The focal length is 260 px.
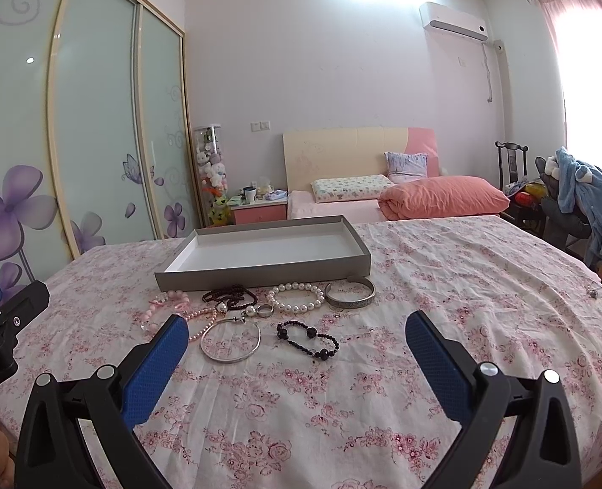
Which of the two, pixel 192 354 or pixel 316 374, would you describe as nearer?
pixel 316 374

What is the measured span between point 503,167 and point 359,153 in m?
1.533

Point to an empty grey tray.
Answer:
(263,271)

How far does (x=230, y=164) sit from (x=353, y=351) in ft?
7.646

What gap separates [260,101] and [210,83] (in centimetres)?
52.7

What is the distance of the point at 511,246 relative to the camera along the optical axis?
395mm

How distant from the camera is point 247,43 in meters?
1.868

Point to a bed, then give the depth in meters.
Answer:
(355, 210), 1.711 meters

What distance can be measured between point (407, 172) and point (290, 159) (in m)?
1.054

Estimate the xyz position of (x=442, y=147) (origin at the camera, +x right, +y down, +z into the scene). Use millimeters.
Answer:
(1445, -986, 2265)

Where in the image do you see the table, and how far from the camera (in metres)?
(468, 304), 0.267 metres

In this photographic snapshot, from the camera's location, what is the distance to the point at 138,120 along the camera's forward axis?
4.318ft

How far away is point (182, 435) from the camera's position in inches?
5.93

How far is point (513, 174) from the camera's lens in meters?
1.881

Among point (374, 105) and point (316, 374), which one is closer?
point (316, 374)

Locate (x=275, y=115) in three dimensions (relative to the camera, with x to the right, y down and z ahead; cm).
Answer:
(-22.9, -116.1, 215.0)

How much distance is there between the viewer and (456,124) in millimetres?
2174

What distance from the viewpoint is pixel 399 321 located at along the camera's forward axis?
0.886 ft

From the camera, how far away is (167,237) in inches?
68.24
